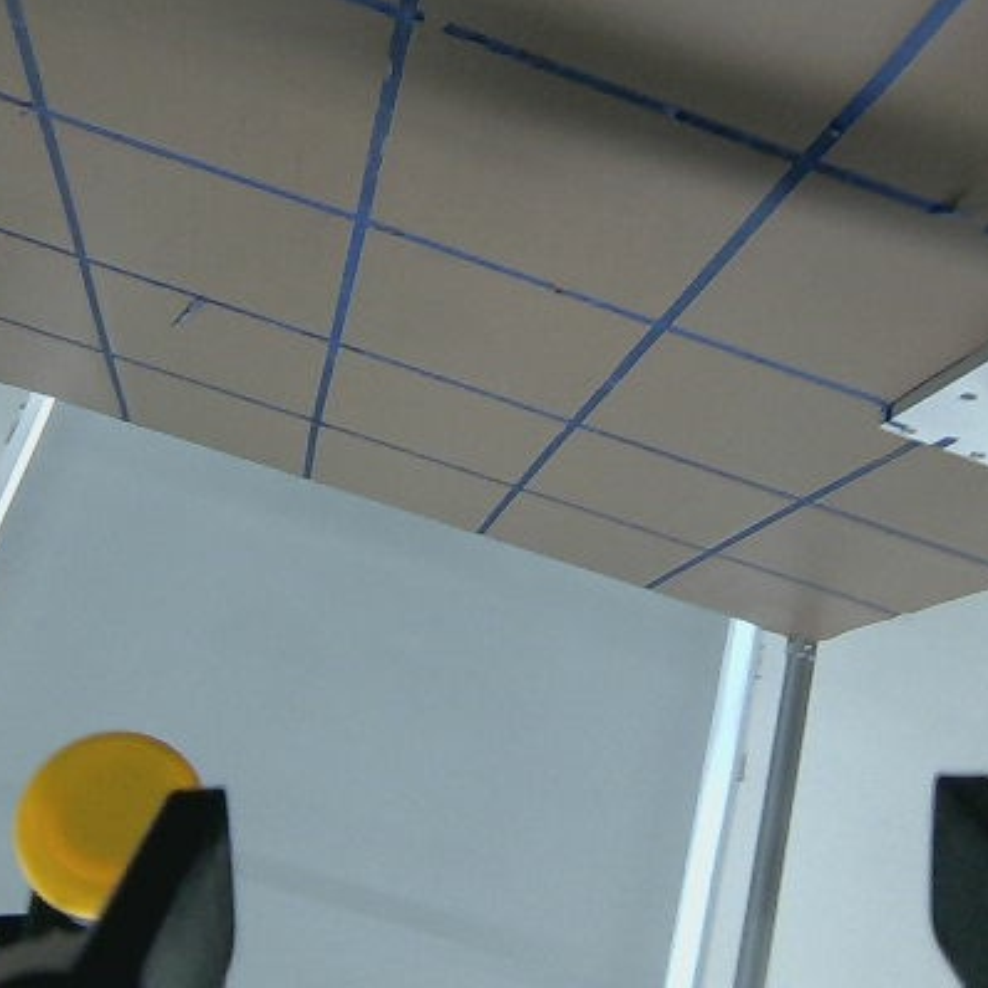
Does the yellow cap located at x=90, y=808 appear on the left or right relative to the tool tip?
Left.
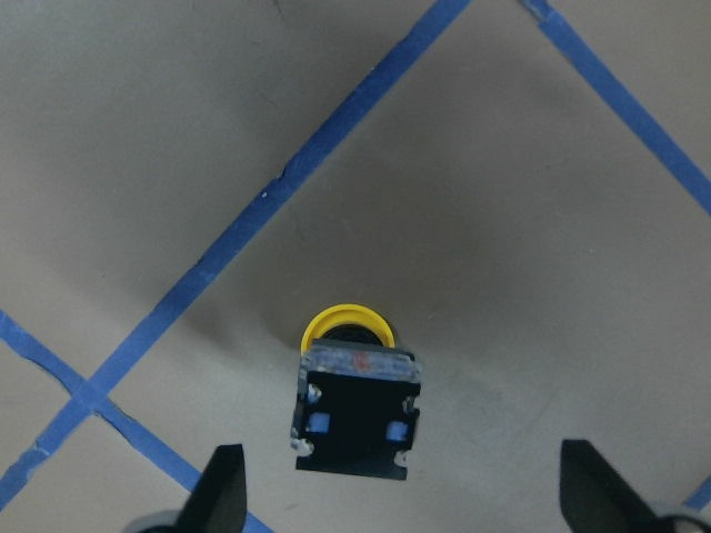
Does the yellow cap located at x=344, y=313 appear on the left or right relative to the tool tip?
Left.
